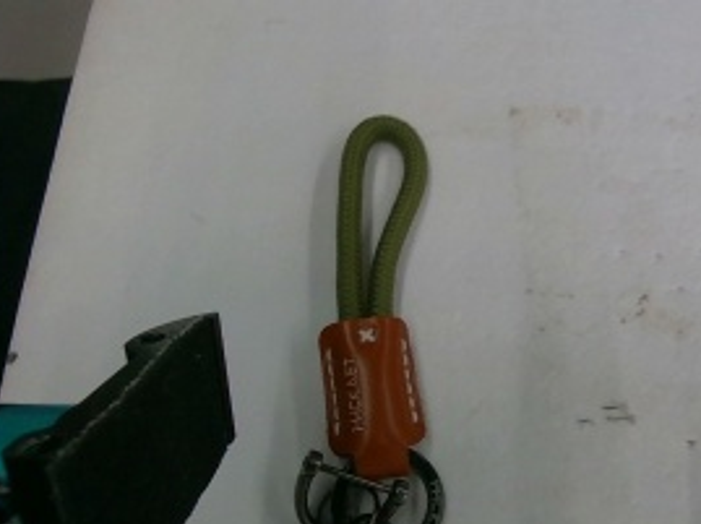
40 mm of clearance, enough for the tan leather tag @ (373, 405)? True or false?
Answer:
True.
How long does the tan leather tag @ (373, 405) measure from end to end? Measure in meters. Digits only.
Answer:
0.040
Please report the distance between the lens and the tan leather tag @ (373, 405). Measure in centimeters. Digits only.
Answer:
13.9
